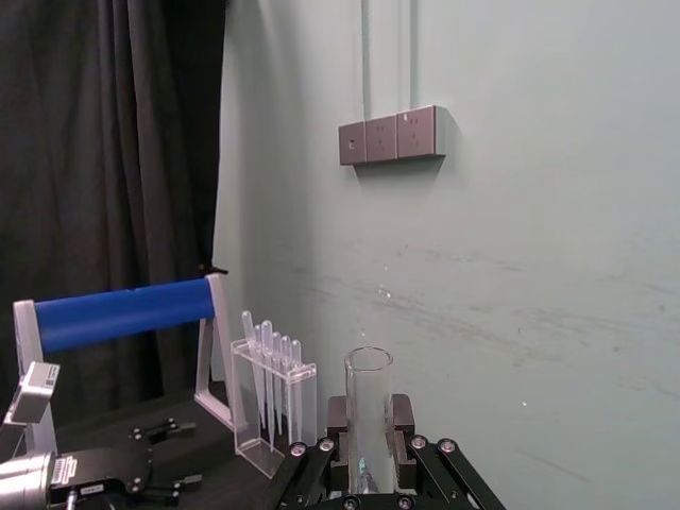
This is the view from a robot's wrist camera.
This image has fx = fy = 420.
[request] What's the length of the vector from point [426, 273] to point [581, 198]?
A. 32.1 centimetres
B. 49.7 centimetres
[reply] A. 32.1 centimetres
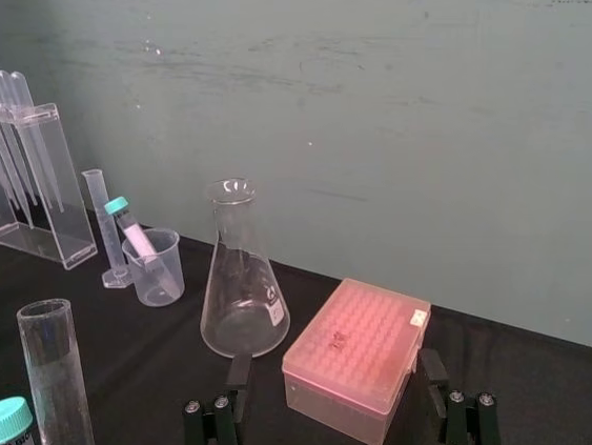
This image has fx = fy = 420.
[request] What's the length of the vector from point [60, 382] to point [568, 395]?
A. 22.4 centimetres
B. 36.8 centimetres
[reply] B. 36.8 centimetres
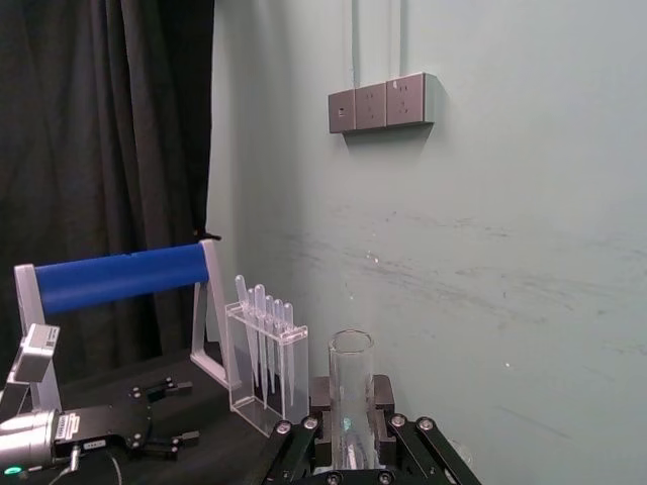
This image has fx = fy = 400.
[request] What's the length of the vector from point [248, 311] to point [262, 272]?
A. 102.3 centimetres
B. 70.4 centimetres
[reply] B. 70.4 centimetres
